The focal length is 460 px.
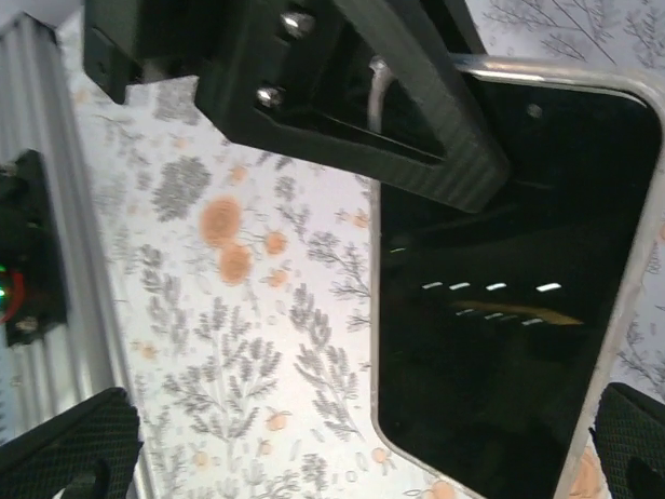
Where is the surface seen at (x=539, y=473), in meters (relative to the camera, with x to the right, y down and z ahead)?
(0.066, 0.071, 0.142)

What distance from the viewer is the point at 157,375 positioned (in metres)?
0.37

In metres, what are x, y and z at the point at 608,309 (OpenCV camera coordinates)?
(0.068, 0.015, 0.110)

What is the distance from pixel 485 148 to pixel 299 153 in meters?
0.05

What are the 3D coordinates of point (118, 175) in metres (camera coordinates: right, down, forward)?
(-0.200, -0.069, 0.447)

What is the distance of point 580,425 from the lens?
0.417ft

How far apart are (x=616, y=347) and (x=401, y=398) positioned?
3.10 inches

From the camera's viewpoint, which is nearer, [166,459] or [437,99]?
[437,99]

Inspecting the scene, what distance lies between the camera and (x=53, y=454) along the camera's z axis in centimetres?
7.4

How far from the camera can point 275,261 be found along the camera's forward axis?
1.133 feet

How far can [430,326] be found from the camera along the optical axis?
5.83 inches

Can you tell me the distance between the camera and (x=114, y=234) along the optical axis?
0.43 m

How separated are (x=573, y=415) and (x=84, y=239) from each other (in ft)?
1.44

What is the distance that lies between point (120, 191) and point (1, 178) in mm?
156

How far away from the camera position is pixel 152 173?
42.7 cm

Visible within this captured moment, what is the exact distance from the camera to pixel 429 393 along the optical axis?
159mm

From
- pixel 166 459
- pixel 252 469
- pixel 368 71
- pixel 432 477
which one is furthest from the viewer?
pixel 166 459

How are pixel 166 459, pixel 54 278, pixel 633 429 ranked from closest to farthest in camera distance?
pixel 633 429
pixel 166 459
pixel 54 278

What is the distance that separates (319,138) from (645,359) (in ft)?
0.70

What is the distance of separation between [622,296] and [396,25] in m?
0.08

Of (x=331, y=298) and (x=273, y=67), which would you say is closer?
(x=273, y=67)

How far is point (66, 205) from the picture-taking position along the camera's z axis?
46.0cm

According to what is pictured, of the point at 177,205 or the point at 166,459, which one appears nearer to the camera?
the point at 166,459
